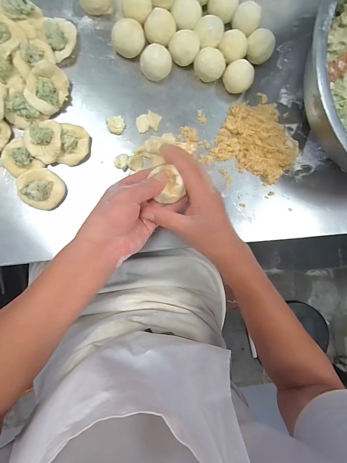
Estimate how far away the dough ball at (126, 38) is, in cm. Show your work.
Edge pixels: (129, 18), (129, 59)
True size ≈ 6.1 cm
Apparent size = 59 - 18 = 41 px
Focal length ≈ 240 px
Depth = focal length × true size / apparent size = 240 × 6.1 / 41 = 35.7 cm
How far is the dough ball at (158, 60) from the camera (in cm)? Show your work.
Edge pixels: (156, 43), (156, 82)
True size ≈ 5.7 cm
Apparent size = 82 - 43 = 39 px
Depth = focal length × true size / apparent size = 240 × 5.7 / 39 = 35.1 cm
